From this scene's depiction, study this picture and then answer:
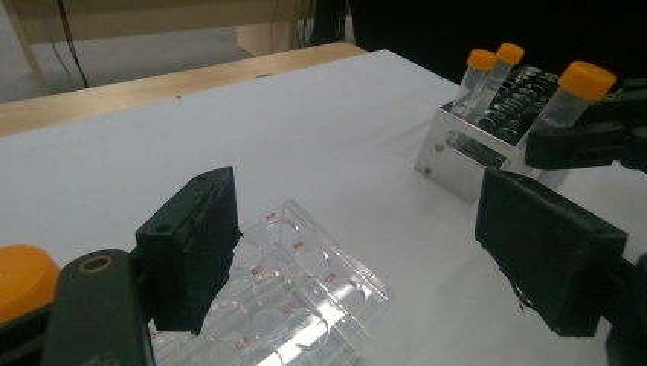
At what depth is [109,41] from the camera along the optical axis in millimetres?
2038

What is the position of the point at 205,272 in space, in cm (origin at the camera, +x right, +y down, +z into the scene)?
(-2.7, 2.0, 7.5)

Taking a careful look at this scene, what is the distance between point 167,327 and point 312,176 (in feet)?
0.842

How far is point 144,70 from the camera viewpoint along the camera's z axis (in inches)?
71.89

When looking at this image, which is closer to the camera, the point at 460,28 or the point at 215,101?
the point at 215,101

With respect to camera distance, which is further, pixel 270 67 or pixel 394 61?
pixel 394 61

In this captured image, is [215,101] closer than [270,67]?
Yes

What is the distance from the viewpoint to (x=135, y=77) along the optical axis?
176.5cm

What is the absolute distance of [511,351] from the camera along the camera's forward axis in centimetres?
21.8

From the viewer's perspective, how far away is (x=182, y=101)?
38.6 cm

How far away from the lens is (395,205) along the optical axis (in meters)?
0.309

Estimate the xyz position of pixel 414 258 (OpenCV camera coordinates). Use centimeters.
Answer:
(7.3, 6.0, 26.5)

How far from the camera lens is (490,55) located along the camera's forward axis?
27.5 centimetres

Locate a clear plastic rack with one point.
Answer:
(305, 298)

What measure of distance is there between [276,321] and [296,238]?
44 millimetres

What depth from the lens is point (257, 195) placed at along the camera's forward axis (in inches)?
11.44

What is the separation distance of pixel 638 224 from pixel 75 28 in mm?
1631

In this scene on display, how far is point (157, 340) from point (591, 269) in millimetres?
141
